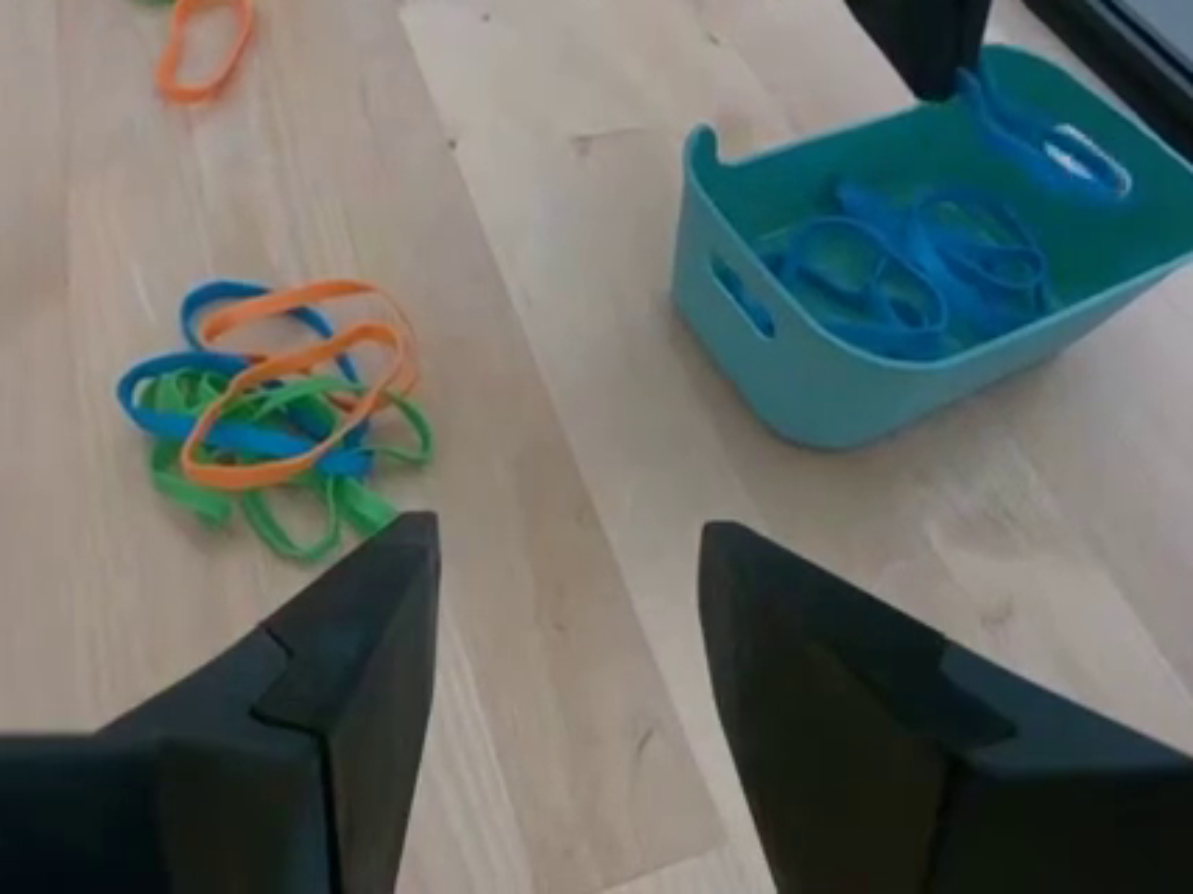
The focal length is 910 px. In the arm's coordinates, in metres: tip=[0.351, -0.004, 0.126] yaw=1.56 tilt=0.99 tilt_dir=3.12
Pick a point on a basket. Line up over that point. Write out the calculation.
Basket: pixel (912, 308)
Going straight down, the gripper lands at: (529, 802)
Offset right in the image ≈ 0.130 m
Offset up in the image ≈ 0.153 m
Image right, in the arm's axes = (cos(yaw), sin(yaw)) = (cos(1.56), sin(1.56)) = (0.011, 1.000)
Image up, in the arm's axes = (-sin(yaw), cos(yaw)) = (-1.000, 0.011)
Move = offset right × image right + offset up × image up = 0.130 × (0.011, 1.000) + 0.153 × (-1.000, 0.011) = (-0.152, 0.132) m
Target = tip + move = (0.351, -0.004) + (-0.152, 0.132) = (0.199, 0.128) m
Distance to move = √((-0.152)² + 0.132²) = 0.201 m
Lined up before the move (within 0.02 m)? 0.201 ≥ 0.02, so no
